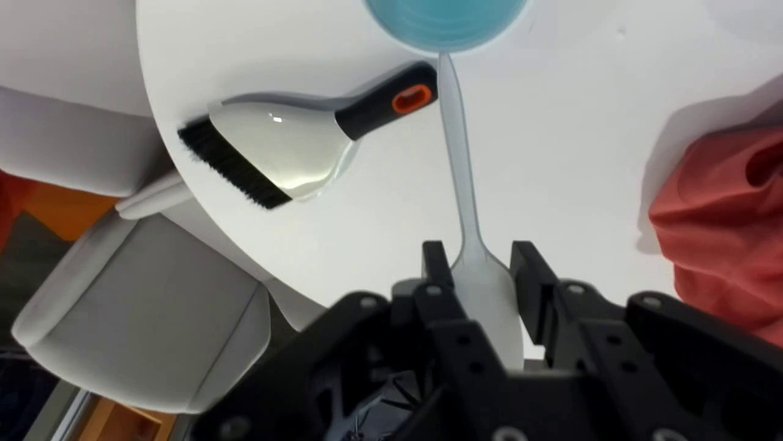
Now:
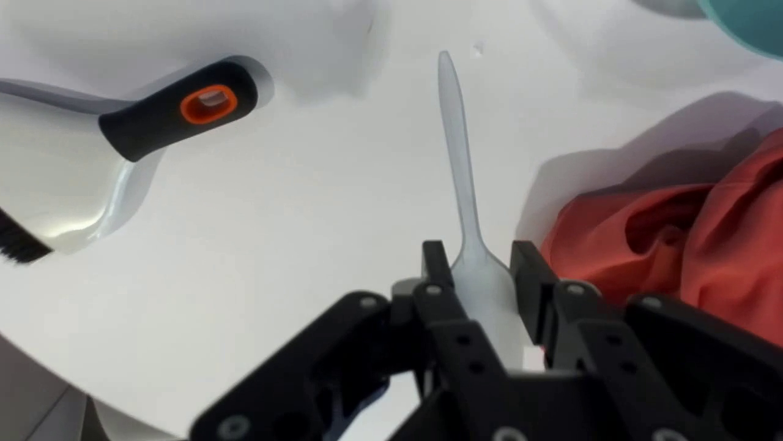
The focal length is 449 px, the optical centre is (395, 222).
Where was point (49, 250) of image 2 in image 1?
[289, 199]
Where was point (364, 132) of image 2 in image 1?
[520, 101]
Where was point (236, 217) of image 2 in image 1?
[416, 170]
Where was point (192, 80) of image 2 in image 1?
[399, 81]
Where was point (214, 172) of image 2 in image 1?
[402, 139]
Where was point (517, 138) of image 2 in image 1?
[650, 94]
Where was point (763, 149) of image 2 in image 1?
out of view
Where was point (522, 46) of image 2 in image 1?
[658, 23]
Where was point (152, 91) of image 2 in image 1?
[364, 88]
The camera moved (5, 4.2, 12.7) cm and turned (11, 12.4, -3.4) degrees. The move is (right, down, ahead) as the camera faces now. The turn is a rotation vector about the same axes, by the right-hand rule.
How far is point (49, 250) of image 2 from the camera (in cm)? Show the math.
In image 1: (289, 199)
Lens distortion: small
Without the rotation = (289, 199) rotated by (-11, -12.4, 3.4) degrees = (177, 278)
Disparity in x = 177 − 49 = 128 px
Pixels from centre = 177 − 395 = -218 px
Depth = (focal length × move right − pixels from centre × move ahead) / disparity = (449 × 5 − (-218) × 12.7) / 128 = (2245 − (-2768.6)) / 128 = 5013.6 / 128 = 39.2 cm
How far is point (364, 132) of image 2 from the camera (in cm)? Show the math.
In image 1: (520, 101)
Lens distortion: small
Without the rotation = (520, 101) rotated by (-11, -12.4, 3.4) degrees = (421, 197)
Disparity in y = 197 − 132 = 65 px
Pixels from centre = 197 − 222 = -25 px
Depth = (focal length × move down − pixels from centre × move ahead) / disparity = (449 × 4.2 − (-25) × 12.7) / 65 = (1885.8 − (-317.5)) / 65 = 2203.3 / 65 = 33.9 cm
